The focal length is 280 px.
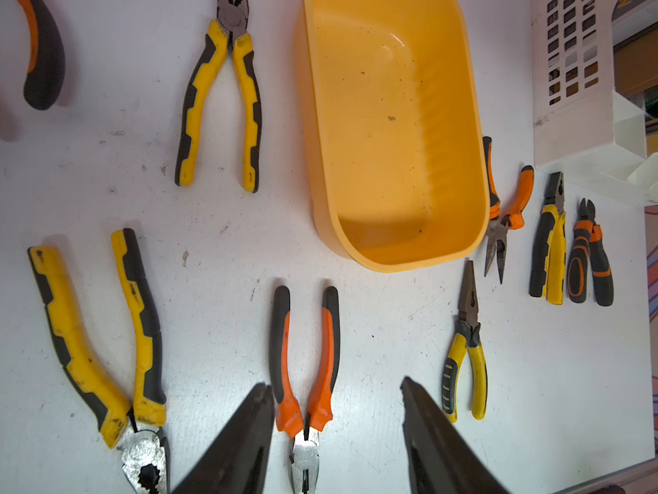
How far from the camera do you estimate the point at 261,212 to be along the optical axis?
234 mm

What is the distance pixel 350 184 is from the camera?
0.27 meters

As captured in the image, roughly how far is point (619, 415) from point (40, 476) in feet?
2.33

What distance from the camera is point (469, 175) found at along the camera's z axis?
26.4 centimetres

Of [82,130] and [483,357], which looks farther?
[483,357]

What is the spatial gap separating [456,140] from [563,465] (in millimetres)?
439

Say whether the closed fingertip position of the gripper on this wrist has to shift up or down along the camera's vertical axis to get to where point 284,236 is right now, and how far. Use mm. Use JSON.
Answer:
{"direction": "up", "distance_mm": 58}

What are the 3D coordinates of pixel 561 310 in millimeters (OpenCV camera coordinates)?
(339, 87, 395)

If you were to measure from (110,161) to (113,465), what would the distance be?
0.629ft

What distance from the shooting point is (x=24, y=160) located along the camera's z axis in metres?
0.18

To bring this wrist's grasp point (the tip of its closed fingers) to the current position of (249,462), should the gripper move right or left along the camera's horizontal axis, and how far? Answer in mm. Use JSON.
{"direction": "left", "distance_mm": 24}

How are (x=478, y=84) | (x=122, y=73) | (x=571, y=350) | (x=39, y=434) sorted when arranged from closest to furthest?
(x=39, y=434) → (x=122, y=73) → (x=478, y=84) → (x=571, y=350)

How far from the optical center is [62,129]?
18.6 centimetres

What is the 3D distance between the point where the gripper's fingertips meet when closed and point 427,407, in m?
0.03

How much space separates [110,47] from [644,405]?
2.813ft

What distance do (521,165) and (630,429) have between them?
18.10 inches

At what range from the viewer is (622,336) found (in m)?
0.46

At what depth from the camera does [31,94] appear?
164 millimetres

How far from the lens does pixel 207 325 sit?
0.701 feet

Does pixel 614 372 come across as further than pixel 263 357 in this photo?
Yes

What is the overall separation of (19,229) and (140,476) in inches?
6.44

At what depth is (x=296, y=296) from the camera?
9.55 inches

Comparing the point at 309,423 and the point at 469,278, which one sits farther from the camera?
the point at 469,278

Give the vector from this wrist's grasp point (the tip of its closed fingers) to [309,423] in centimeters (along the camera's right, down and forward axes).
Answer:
(-1.8, 8.7, 13.3)

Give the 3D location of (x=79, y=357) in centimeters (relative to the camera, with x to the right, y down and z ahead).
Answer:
(-15.1, 6.2, 17.2)

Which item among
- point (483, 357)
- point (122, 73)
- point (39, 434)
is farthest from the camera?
point (483, 357)

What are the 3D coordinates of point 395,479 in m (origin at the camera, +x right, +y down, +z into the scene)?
(0.065, 0.212, 0.271)
